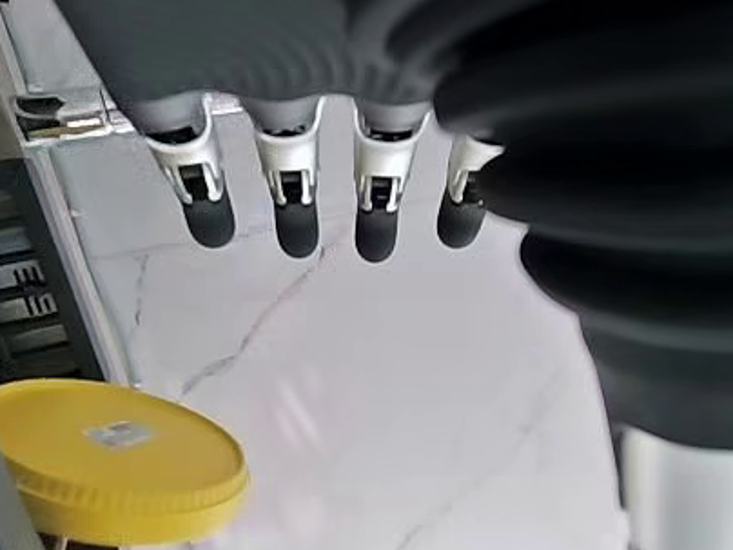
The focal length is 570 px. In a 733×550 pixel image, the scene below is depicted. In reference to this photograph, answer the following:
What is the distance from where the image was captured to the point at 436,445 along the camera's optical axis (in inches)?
31.87

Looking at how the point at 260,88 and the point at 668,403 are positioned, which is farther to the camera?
the point at 260,88

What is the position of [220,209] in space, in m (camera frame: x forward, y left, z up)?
(0.157, 0.039, 0.017)

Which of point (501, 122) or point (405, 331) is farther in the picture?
point (405, 331)

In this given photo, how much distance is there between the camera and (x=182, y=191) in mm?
147

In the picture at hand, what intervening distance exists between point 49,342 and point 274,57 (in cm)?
47.0

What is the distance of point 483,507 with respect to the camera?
33.98 inches

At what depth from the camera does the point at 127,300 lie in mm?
635

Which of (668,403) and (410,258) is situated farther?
(410,258)

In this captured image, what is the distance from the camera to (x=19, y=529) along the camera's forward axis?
19.5 centimetres

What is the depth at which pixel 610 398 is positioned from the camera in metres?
0.068

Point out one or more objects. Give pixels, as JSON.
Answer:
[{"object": "yellow plate", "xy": [111, 461]}]

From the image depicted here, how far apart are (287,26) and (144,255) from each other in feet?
2.004

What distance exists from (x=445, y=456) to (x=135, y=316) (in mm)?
476

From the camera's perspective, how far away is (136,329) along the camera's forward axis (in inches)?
25.32

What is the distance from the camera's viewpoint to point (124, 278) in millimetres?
631

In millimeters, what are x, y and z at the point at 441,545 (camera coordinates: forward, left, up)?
(849, -121, -433)

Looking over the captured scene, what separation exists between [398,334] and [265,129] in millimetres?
631
